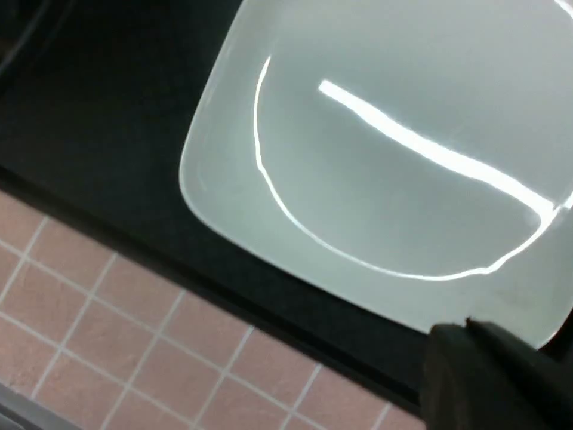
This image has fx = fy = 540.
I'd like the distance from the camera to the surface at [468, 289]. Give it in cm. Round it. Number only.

32

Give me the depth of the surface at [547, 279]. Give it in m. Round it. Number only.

0.32

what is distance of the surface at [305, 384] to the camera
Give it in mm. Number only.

338

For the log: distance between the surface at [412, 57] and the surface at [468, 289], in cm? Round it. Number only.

14

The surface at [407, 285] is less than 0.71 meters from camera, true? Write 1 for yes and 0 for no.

1

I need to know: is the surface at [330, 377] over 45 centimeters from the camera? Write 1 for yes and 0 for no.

0

